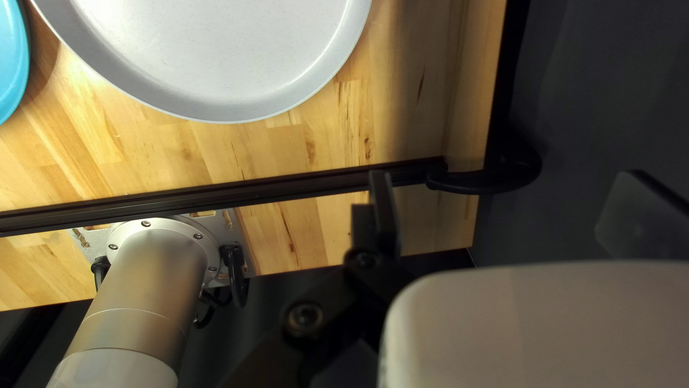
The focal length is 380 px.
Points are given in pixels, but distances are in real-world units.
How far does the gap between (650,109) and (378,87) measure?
0.220m

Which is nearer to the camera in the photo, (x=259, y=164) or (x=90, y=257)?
(x=259, y=164)

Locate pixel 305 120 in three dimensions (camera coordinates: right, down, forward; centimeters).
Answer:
(-3.4, -7.0, 37.3)

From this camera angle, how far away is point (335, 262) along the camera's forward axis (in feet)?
1.644

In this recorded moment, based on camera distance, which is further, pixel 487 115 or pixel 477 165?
pixel 477 165

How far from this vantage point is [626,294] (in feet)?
0.234

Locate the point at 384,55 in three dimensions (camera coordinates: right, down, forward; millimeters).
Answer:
(39, -122, 341)

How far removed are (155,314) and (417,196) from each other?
295mm

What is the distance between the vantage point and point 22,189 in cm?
39.3

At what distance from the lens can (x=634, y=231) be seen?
0.130 m

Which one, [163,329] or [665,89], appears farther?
[163,329]

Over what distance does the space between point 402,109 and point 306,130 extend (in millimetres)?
97

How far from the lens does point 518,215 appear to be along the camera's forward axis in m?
0.504

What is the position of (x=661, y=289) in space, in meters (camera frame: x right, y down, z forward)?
(0.061, 0.018, 0.072)

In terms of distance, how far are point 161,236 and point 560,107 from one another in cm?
44.6

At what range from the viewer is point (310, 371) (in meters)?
0.089

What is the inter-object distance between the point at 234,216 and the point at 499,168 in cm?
29.5

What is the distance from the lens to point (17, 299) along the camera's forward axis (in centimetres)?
49.1

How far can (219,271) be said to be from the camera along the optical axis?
18.84 inches

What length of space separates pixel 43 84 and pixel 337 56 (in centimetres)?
25.7

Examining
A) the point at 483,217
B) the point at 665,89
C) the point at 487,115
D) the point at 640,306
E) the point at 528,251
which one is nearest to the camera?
the point at 640,306

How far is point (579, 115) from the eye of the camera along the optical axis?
0.374m

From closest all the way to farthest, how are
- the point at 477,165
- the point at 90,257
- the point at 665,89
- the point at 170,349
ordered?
the point at 665,89, the point at 170,349, the point at 477,165, the point at 90,257
